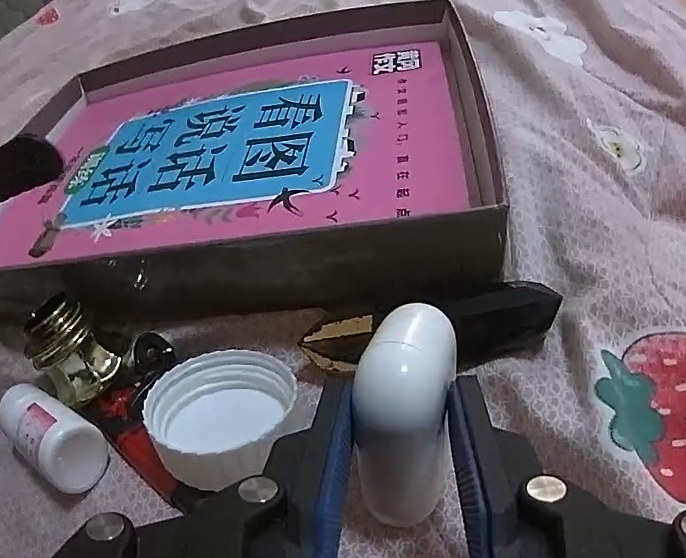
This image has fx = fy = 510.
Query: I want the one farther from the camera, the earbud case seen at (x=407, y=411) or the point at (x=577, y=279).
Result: The point at (x=577, y=279) is more distant.
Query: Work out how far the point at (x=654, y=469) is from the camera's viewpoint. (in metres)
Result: Approximately 0.119 metres.
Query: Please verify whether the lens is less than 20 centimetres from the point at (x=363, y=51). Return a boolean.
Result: False
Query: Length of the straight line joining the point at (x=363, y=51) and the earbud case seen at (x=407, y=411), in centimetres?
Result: They're about 28.9 centimetres apart.
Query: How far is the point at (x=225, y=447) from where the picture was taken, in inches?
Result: About 5.4 inches.
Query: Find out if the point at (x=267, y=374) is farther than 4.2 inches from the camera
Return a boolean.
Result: True
